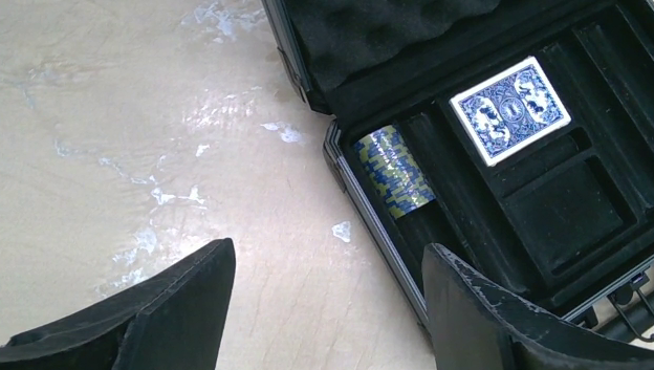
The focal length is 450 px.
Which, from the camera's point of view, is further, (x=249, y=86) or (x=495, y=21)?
(x=249, y=86)

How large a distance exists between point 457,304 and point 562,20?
1.216ft

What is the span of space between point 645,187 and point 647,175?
0.010 meters

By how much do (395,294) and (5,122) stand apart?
34.2 cm

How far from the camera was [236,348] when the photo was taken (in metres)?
0.352

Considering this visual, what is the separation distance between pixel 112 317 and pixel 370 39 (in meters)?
0.287

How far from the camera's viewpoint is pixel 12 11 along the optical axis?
15.25 inches

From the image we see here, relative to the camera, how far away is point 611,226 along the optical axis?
0.379m

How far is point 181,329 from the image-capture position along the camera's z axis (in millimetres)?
103

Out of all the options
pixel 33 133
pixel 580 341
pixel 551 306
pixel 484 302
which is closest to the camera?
pixel 580 341

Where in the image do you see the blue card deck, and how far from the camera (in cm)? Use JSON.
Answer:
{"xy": [510, 109], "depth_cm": 37.4}

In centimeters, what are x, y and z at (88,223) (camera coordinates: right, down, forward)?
(-18.5, 3.0, 36.1)

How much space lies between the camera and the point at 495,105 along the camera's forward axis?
0.374 m

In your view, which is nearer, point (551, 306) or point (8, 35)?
point (551, 306)

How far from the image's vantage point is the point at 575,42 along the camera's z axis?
1.297 feet

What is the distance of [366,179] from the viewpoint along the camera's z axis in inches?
13.58

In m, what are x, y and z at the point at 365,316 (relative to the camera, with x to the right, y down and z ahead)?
(0.031, 0.105, 0.363)

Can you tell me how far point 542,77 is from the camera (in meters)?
0.380
